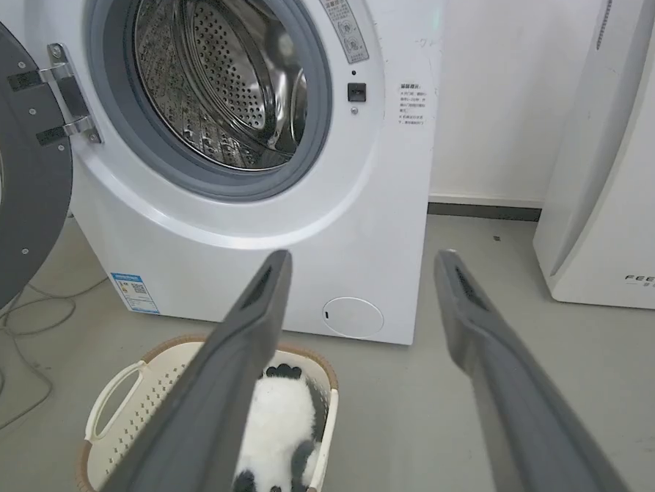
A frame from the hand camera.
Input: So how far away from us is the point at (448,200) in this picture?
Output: 1.016 metres
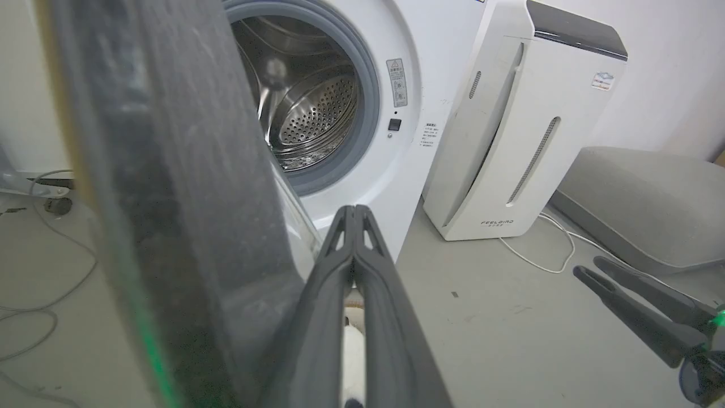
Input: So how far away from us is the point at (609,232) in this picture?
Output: 1.158 metres
